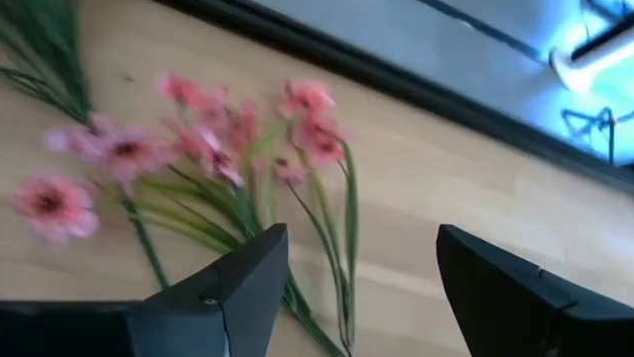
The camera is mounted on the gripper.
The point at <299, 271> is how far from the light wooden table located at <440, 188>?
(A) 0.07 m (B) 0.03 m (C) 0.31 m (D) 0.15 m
(D) 0.15 m
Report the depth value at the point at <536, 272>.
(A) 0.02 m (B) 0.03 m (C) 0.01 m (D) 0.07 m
(D) 0.07 m
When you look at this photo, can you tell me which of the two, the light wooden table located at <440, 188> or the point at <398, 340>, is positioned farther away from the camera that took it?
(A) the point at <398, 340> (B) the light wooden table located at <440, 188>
(B) the light wooden table located at <440, 188>
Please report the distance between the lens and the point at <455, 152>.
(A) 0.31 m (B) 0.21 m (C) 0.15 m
(A) 0.31 m
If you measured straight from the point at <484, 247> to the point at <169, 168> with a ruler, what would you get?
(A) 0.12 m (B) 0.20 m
(B) 0.20 m
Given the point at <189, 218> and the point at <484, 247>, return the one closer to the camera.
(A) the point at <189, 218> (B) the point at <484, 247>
(B) the point at <484, 247>
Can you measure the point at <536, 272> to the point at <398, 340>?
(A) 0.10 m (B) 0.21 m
(B) 0.21 m
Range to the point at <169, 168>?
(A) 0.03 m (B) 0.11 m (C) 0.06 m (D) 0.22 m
(D) 0.22 m
